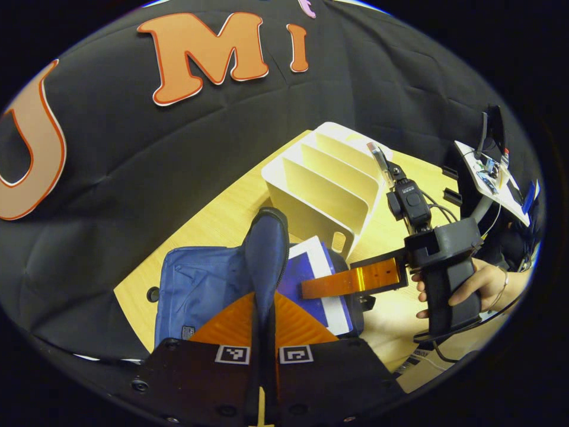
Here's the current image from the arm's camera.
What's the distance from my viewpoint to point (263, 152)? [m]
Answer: 0.728 m.
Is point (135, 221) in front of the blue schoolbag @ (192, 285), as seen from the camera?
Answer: Nope.
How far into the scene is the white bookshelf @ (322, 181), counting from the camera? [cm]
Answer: 43.3 cm.
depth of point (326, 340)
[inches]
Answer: 2.9 in.
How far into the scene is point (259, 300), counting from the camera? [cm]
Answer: 11.5 cm.
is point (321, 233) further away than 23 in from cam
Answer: Nope.
